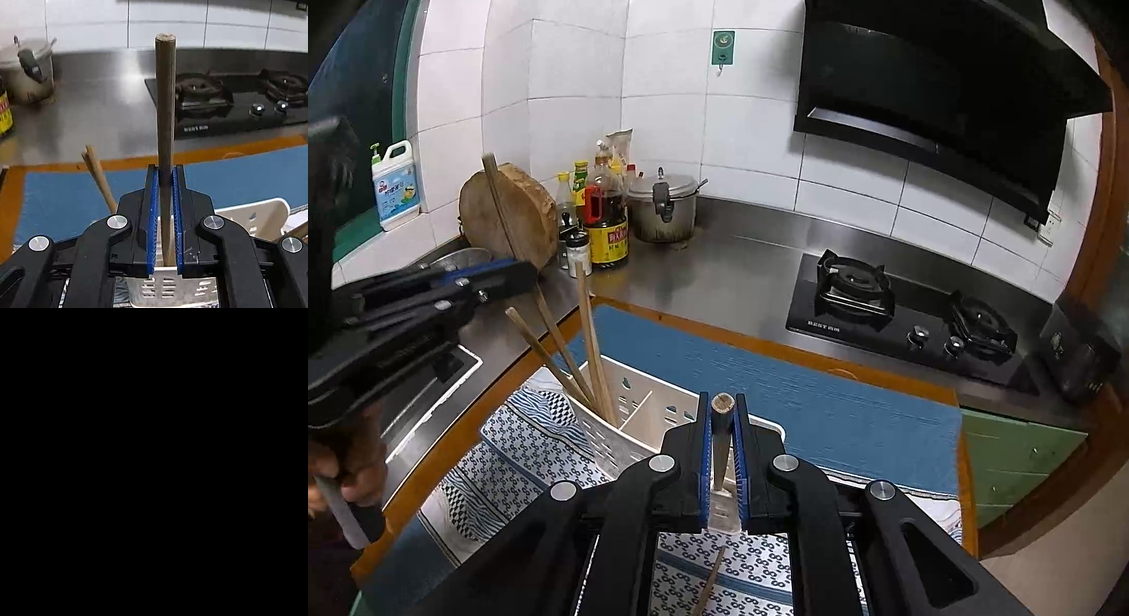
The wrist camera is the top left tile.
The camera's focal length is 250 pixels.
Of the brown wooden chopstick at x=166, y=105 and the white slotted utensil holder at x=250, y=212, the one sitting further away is the white slotted utensil holder.
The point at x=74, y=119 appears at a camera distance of 728 mm.
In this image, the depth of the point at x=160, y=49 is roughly 80 mm.
